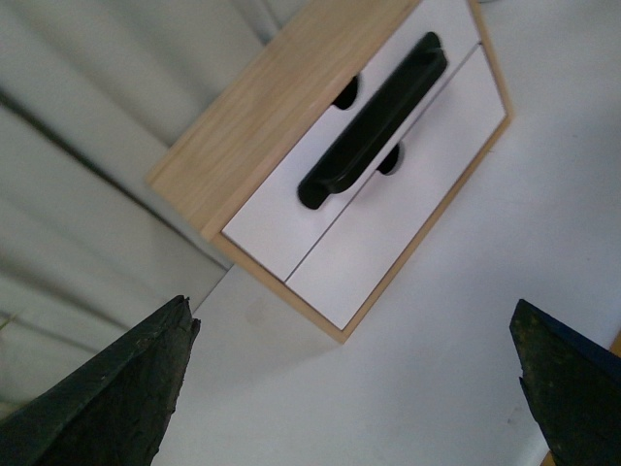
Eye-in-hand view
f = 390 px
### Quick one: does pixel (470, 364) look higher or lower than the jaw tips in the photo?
Lower

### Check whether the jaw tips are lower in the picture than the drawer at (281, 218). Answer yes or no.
Yes

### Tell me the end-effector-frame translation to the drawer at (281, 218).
0.034 m to the left, 0.085 m down and 0.216 m forward

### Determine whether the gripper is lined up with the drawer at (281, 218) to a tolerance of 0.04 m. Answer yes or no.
No

